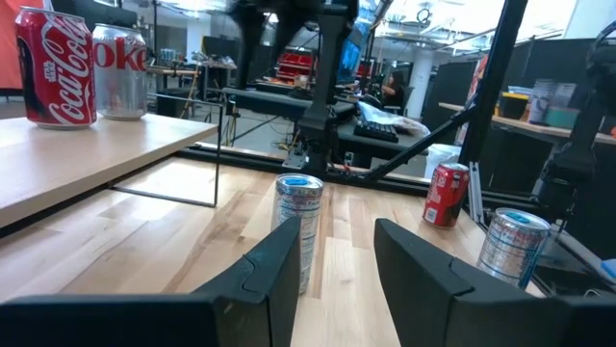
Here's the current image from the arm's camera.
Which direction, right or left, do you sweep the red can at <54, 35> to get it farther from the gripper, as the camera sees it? left
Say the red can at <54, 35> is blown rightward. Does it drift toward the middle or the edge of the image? the middle
